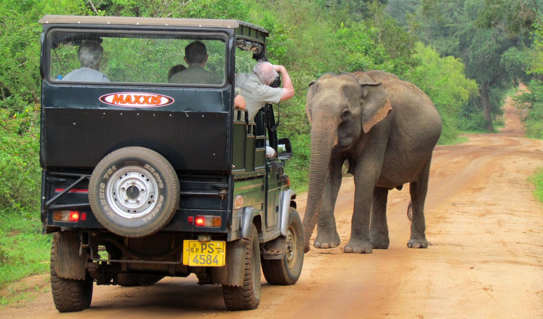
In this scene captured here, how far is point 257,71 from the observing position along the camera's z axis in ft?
46.1

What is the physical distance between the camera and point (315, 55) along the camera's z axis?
182 feet

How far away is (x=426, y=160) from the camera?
2436cm

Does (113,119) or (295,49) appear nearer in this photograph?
(113,119)

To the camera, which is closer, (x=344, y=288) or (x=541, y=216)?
(x=344, y=288)

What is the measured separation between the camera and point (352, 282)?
1641 centimetres

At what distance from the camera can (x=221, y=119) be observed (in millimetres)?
11672

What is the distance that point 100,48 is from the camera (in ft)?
40.0

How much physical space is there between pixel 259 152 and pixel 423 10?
4334 centimetres

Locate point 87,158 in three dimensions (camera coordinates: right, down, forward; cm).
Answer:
(-149, -1, 1186)

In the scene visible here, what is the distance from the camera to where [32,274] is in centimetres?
1639

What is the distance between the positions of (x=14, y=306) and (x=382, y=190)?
1136 centimetres

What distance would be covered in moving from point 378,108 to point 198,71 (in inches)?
357

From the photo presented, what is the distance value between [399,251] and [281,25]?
1934 centimetres

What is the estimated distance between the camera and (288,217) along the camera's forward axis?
15.4m

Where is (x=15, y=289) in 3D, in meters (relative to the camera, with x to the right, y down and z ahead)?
(-2.60, 1.32, 14.87)

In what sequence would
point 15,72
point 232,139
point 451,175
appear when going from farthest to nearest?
point 451,175
point 15,72
point 232,139

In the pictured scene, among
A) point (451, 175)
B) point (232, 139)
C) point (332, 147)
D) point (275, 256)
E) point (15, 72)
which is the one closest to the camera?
point (232, 139)

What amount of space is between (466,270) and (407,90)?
602 centimetres

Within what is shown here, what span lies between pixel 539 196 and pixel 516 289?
24696 mm

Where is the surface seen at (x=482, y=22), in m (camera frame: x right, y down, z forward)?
(8.49, -5.51, 58.94)

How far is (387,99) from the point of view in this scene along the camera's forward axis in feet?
69.6

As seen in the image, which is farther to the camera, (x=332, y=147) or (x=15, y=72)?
(x=15, y=72)
